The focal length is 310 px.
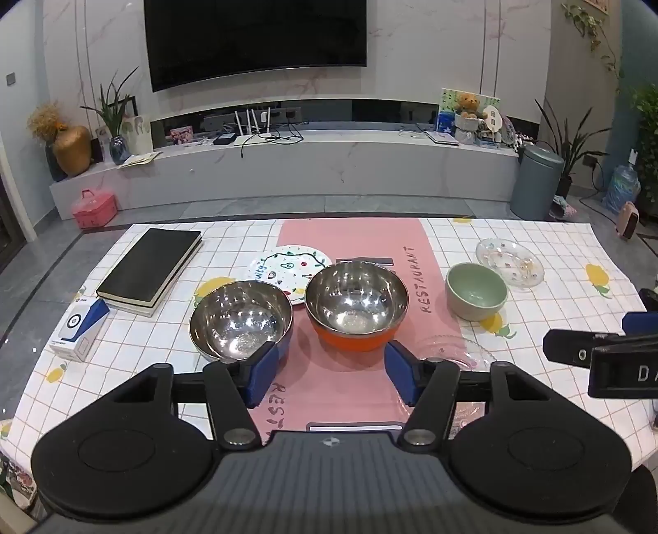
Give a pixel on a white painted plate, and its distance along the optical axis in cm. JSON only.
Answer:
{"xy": [287, 263], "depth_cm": 51.5}

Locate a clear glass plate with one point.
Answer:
[510, 261]

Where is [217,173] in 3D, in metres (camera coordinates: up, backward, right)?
(0.537, -1.503, -0.599)

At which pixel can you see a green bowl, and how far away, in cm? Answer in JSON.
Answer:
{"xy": [476, 291], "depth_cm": 44.0}

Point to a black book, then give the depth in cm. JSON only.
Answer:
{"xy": [150, 265], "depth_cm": 48.9}

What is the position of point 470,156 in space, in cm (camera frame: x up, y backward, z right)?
(62.6, -142.5, 74.5)

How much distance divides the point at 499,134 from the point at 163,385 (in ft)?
6.278

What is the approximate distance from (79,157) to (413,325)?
88.02 inches

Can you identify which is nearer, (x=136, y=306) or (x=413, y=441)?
(x=413, y=441)

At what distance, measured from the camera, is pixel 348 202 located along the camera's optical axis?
5.080 feet

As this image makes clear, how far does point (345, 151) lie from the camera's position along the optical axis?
1447 mm

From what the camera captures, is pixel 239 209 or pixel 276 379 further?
pixel 239 209

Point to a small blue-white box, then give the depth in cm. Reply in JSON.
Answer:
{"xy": [80, 328], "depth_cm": 36.3}

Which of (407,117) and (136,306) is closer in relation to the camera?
(136,306)

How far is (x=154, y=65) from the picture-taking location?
1196mm

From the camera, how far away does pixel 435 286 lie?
0.474 m

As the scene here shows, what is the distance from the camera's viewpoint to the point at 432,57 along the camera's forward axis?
129.5 centimetres

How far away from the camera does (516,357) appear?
0.359 m

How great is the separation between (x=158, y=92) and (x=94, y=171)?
25.64 inches

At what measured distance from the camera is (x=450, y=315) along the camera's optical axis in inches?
16.80

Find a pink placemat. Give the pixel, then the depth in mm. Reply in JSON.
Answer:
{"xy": [353, 242], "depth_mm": 569}

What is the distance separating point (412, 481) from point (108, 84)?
2247 mm

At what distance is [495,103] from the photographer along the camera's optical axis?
140.9 cm
